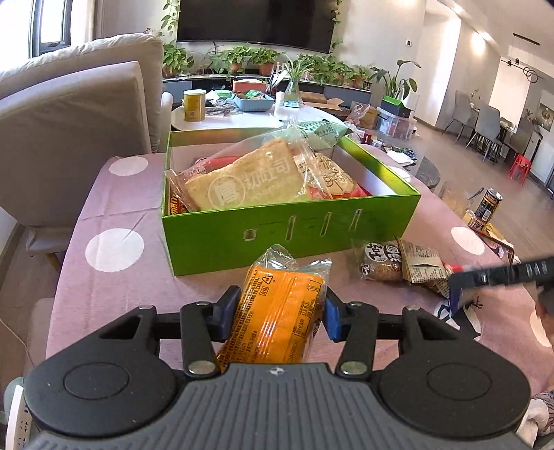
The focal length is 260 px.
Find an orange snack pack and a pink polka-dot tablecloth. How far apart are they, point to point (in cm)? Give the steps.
Orange snack pack: pixel (277, 322), depth ≈ 11.3 cm
Pink polka-dot tablecloth: pixel (114, 277), depth ≈ 21.2 cm
Gap across the image ≈ 15.7 cm
Depth gap = 21.2 − 11.3 = 9.9 cm
Distance = √(gap across the image² + depth gap²) = √(15.7² + 9.9²) = 18.6 cm
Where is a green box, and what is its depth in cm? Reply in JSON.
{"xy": [290, 232], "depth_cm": 23.8}
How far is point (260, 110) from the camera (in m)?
1.054
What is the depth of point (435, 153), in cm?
266.0
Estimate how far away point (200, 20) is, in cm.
172.2
